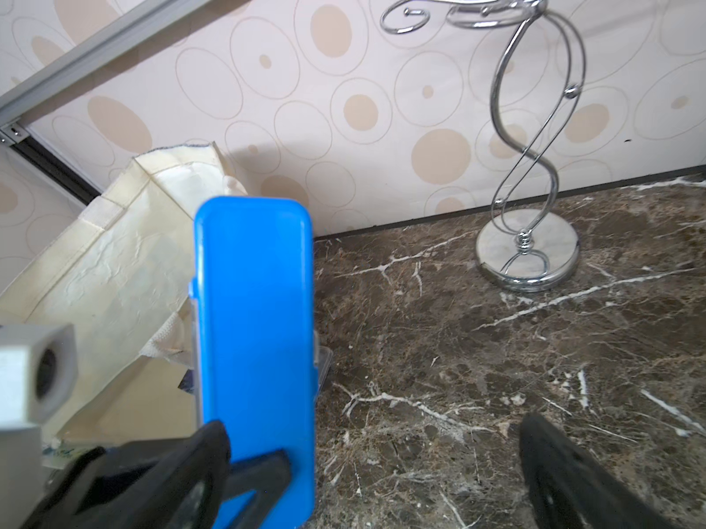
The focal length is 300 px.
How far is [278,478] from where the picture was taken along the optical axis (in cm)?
14.4

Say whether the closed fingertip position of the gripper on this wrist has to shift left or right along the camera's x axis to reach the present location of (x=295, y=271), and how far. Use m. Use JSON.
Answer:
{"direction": "left", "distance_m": 0.033}

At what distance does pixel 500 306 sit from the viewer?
41.6 cm

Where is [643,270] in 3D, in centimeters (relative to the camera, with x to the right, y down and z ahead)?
(38.3, 0.7, 36.5)

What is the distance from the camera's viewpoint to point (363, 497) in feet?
1.146

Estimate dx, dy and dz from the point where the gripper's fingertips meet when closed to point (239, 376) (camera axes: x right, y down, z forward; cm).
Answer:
(-5.8, -0.2, 4.4)

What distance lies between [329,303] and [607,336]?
409mm

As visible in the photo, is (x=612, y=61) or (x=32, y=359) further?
(x=612, y=61)

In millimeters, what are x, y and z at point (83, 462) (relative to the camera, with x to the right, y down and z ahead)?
(-137, 94, 161)

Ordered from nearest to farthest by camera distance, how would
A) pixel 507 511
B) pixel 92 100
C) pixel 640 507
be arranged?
pixel 640 507 → pixel 507 511 → pixel 92 100

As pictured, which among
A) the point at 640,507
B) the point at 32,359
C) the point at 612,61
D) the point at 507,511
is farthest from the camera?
the point at 612,61

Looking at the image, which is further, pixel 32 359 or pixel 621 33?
pixel 621 33

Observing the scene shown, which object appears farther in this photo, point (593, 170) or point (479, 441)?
point (593, 170)

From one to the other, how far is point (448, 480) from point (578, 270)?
312mm

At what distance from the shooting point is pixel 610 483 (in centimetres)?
6.1

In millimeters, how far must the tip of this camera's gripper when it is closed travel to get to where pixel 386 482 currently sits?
318

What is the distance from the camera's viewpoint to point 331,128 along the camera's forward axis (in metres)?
0.521

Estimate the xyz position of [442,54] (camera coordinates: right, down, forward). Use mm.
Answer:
(126, -275, 406)

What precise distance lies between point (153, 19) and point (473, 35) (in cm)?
42.8

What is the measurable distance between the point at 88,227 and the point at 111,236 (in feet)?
0.081

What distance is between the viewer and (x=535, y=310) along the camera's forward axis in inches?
15.43

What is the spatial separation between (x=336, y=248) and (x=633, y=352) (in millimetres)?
491

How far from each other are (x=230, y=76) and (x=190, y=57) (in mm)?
59

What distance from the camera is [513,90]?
16.59 inches

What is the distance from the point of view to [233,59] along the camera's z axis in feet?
1.521

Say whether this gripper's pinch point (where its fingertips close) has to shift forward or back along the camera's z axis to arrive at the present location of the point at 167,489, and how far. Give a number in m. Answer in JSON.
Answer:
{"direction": "back", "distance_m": 0.022}

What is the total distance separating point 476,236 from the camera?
507mm
